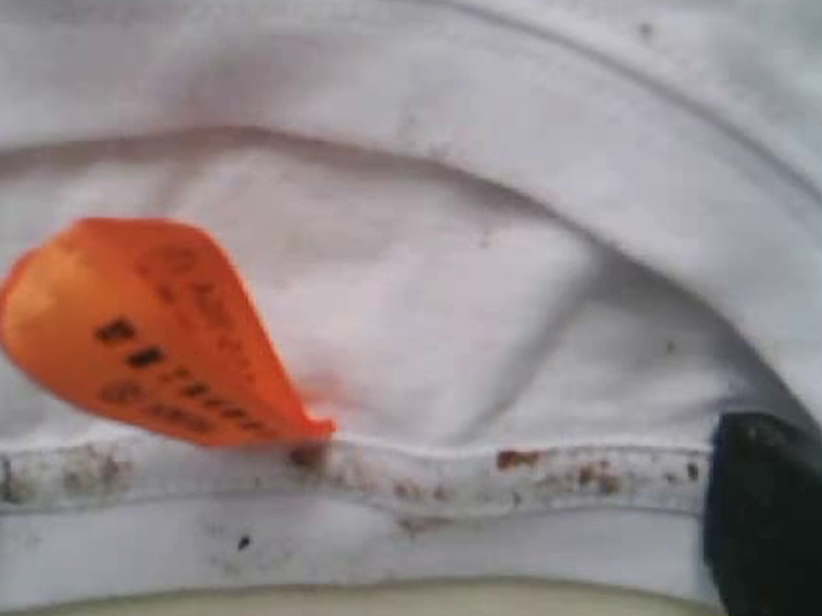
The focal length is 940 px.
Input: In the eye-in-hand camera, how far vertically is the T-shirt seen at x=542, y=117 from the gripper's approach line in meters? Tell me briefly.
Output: 0.047 m up in the tool frame.
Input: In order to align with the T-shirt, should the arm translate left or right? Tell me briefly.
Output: Easy: right.
